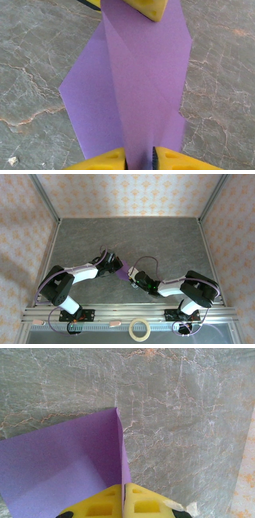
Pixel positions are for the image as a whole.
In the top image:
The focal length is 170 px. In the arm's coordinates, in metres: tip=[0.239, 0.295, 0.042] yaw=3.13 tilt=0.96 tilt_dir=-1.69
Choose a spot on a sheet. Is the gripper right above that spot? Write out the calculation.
Sheet: at (144, 79)
Where the gripper would land: (142, 155)
Offset right in the picture ~ -0.001 m
Offset up in the picture ~ 0.044 m
Picture right, in the arm's axes = (cos(yaw), sin(yaw)) = (cos(3.13), sin(3.13)) = (-1.000, 0.012)
Picture up, in the arm's axes = (-sin(yaw), cos(yaw)) = (-0.012, -1.000)
Move = offset right * picture right + offset up * picture up = -0.001 * (-1.000, 0.012) + 0.044 * (-0.012, -1.000) = (0.000, -0.044) m
New position = tip + move = (0.239, 0.295) + (0.000, -0.044) = (0.239, 0.251) m
Distance to move = sqrt(0.000**2 + (-0.044)**2) = 0.044 m
Lined up (within 0.02 m)? 0.044 >= 0.02, so no
